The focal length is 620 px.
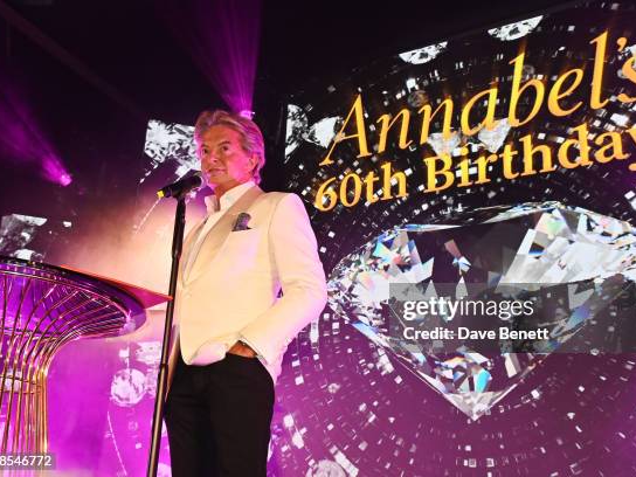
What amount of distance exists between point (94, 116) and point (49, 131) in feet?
1.02

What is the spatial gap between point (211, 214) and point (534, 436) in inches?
59.3

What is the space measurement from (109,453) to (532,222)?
2335mm

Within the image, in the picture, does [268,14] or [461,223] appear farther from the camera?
[268,14]

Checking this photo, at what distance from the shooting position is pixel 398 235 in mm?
2853

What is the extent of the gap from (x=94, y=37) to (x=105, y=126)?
1.57 feet

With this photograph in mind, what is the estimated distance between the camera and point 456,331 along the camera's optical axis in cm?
258

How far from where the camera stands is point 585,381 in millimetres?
2290

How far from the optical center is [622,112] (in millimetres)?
2455

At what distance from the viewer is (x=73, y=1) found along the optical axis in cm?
319

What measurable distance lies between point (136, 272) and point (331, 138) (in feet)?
4.18

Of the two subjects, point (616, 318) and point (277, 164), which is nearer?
point (616, 318)

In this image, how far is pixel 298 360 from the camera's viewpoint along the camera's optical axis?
2970 millimetres

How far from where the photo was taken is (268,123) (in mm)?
3431

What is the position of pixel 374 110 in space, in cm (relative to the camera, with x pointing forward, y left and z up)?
(309, -28, 64)

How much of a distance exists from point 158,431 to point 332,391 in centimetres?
159

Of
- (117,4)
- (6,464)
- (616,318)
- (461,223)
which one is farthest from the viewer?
(117,4)

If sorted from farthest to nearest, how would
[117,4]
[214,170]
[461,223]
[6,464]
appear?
[117,4] > [461,223] > [214,170] > [6,464]

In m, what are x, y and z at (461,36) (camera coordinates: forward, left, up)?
(2.92, -0.68, 0.96)

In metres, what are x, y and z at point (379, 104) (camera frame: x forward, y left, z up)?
(3.09, -0.31, 0.67)

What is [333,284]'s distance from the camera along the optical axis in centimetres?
297

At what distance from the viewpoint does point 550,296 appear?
2.43 metres

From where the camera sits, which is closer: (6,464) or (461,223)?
(6,464)
